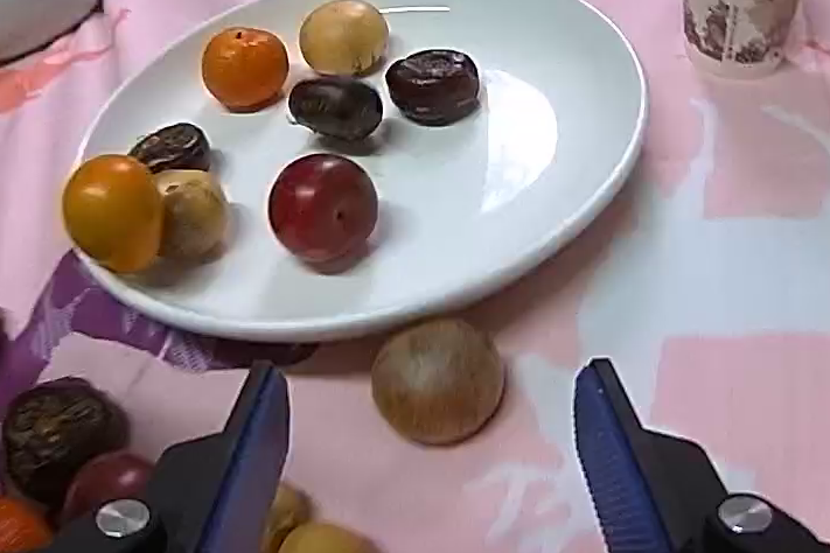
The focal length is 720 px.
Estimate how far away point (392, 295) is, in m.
0.253
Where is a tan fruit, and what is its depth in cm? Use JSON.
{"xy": [439, 380], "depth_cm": 20.5}
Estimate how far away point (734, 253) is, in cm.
24.6
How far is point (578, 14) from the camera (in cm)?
33.5
